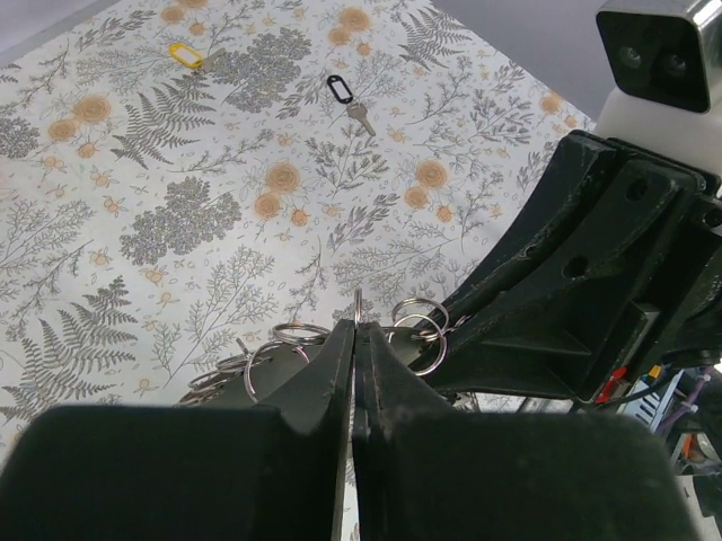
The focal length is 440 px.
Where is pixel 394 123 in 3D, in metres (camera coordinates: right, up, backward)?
(0.039, 0.198, -0.566)

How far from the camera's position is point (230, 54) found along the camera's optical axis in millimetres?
565

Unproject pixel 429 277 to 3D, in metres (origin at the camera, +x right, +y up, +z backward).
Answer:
(0.074, -0.002, -0.499)

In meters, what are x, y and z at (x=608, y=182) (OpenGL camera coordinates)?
(0.097, 0.037, -0.172)

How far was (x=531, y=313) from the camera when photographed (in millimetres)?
170

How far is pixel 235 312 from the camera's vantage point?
0.45 metres

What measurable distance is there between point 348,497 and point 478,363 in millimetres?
108

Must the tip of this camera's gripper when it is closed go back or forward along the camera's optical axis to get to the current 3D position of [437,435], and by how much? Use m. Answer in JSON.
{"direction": "back", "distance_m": 0.117}

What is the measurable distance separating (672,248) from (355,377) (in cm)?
13.2

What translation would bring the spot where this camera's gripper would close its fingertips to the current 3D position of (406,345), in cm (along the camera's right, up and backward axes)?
(2.1, -0.9, -2.7)

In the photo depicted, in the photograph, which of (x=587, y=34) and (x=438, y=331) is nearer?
(x=438, y=331)

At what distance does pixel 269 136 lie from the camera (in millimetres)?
531

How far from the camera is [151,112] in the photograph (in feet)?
1.70

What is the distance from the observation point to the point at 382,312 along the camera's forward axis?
0.48 meters

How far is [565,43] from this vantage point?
2.031 ft

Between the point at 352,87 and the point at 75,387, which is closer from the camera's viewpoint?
the point at 75,387

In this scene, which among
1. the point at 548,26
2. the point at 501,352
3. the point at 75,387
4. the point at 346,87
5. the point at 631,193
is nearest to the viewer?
the point at 631,193

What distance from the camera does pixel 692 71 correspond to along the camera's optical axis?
5.73 inches

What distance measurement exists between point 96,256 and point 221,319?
147 mm

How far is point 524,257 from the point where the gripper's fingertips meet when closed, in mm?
79

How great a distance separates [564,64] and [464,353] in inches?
24.78

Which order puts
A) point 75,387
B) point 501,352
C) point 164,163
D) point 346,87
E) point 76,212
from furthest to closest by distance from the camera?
point 346,87
point 164,163
point 76,212
point 75,387
point 501,352

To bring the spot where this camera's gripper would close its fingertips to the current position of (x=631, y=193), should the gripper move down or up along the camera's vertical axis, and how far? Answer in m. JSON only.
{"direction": "up", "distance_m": 0.048}

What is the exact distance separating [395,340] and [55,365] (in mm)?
391

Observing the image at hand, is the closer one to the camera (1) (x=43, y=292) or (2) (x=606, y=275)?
(2) (x=606, y=275)

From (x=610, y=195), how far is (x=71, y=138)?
555 mm

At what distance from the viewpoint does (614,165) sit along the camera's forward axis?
6.62 inches
